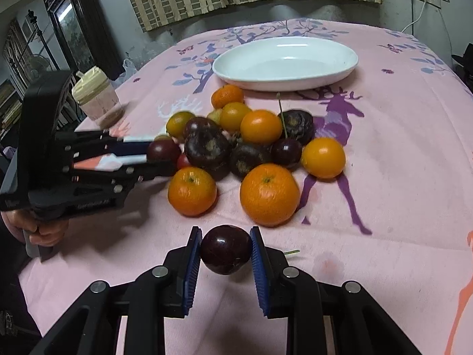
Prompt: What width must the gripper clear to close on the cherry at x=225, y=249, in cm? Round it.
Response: about 3cm

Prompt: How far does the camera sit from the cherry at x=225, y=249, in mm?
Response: about 106mm

